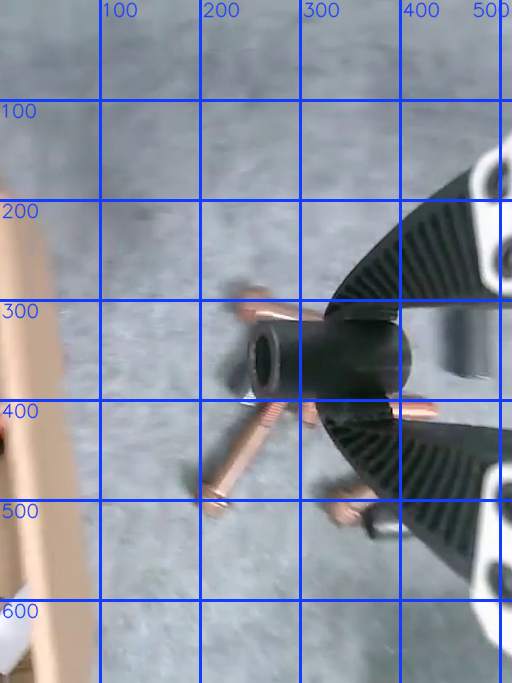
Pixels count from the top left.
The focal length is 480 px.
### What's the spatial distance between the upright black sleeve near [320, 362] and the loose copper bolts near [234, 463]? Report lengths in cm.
Approx. 11.8 centimeters

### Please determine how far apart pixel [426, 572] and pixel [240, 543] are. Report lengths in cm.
Approx. 9.9 centimeters

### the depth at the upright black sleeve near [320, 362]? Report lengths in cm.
Approx. 11.0 centimeters

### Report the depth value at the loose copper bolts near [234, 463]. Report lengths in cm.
Approx. 21.3 centimeters

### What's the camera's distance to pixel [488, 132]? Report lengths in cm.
Approx. 24.8 centimeters

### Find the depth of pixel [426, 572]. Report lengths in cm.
Approx. 24.6 centimeters

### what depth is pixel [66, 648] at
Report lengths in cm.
Approx. 15.8 centimeters

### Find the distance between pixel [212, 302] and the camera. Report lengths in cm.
Approx. 22.0 centimeters

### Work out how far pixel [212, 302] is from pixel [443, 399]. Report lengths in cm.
Approx. 12.8 centimeters

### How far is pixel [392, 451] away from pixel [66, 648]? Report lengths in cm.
Approx. 13.4 centimeters

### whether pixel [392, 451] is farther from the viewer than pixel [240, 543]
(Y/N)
N

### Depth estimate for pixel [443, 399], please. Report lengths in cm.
Approx. 24.6 centimeters

